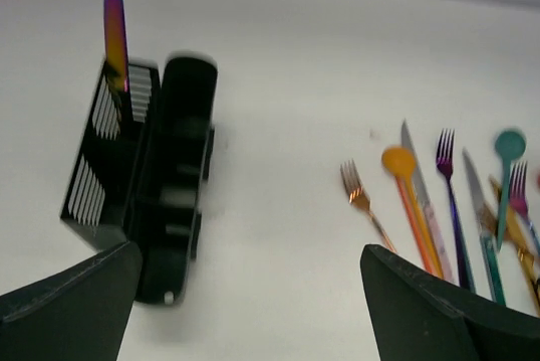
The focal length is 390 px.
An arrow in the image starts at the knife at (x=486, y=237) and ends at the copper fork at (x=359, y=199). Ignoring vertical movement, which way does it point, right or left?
left
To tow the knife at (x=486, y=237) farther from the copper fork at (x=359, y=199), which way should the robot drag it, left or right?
right
